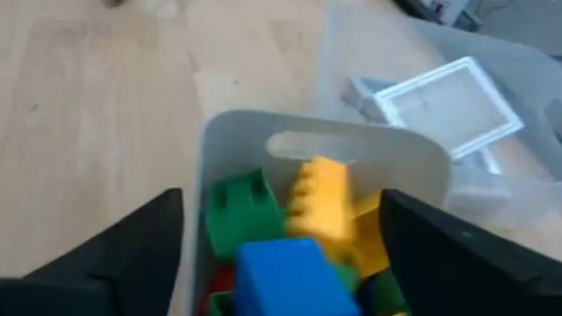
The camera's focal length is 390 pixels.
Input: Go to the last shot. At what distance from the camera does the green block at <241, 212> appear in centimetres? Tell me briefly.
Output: 17.1 cm.
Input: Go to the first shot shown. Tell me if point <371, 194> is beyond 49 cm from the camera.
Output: Nope
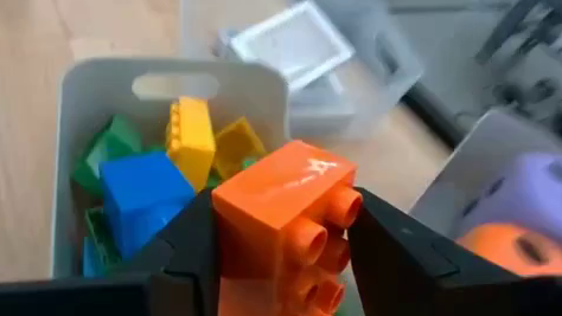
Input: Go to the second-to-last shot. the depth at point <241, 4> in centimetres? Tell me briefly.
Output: Depth: 42.9 cm.
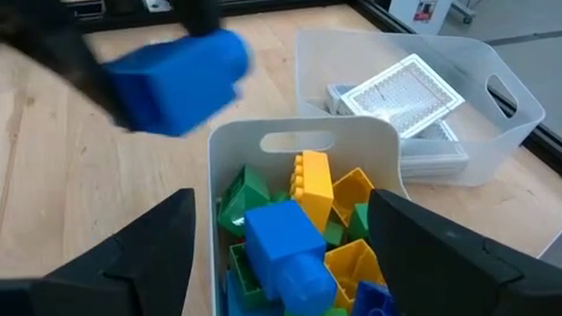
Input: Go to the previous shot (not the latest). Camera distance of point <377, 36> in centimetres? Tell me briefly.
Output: 37.1 cm.
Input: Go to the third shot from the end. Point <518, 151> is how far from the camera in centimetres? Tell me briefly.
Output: Roughly 34.4 cm.
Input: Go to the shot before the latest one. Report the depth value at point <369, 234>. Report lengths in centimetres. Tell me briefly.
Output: That's 8.3 cm.
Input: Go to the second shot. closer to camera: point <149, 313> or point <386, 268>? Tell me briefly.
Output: Pretty sure it's point <149, 313>.
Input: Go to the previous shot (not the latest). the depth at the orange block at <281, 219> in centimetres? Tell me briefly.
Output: I'd estimate 7.7 cm.
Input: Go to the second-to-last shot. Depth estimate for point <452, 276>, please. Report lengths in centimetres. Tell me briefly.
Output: About 6.3 cm.
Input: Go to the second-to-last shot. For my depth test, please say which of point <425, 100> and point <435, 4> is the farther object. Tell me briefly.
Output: It would be point <435, 4>.
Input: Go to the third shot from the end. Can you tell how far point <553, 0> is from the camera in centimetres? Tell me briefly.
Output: About 334.9 cm from the camera.
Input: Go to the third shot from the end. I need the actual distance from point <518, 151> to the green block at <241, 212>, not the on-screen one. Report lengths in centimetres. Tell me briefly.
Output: It comes to 28.1 cm.
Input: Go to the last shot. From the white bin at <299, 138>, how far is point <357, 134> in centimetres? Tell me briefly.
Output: Around 4.3 cm.
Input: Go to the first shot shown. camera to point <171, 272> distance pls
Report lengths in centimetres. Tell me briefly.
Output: Depth: 8.8 cm.
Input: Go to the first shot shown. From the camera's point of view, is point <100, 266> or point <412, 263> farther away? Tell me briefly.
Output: Point <412, 263> is deeper.
